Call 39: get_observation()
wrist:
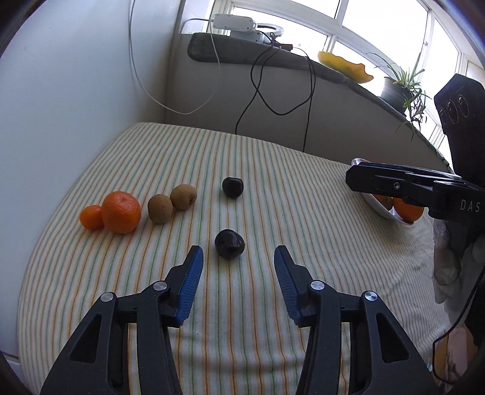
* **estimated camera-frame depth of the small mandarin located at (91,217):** 132 mm
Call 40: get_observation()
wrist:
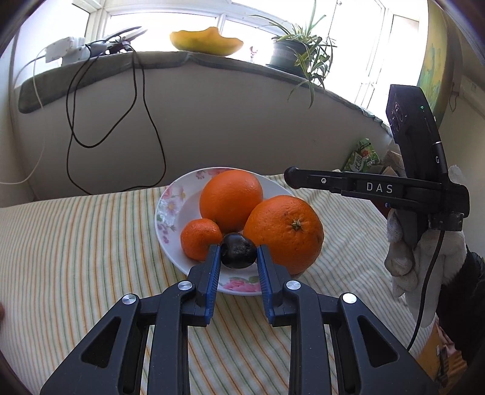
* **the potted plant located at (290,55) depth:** 385 mm
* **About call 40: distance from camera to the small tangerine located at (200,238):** 149 mm
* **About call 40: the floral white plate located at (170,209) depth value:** 191 mm
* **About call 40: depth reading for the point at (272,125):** 480 mm
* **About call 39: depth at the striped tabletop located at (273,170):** 265 mm
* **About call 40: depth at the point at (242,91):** 380 mm
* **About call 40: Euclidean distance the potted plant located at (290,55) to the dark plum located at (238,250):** 537 mm
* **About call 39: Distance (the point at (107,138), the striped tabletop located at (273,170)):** 265 mm
